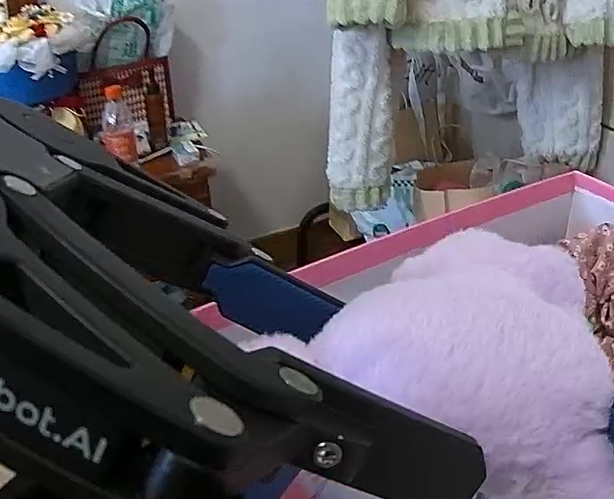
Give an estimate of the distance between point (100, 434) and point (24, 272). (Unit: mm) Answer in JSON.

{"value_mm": 22}

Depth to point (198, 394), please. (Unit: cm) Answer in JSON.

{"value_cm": 7.4}

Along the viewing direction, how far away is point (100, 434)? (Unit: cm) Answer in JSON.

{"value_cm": 6.8}

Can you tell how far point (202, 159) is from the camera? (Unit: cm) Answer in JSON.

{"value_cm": 115.7}

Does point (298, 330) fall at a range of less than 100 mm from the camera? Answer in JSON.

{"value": false}

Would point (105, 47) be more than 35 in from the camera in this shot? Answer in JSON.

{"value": true}

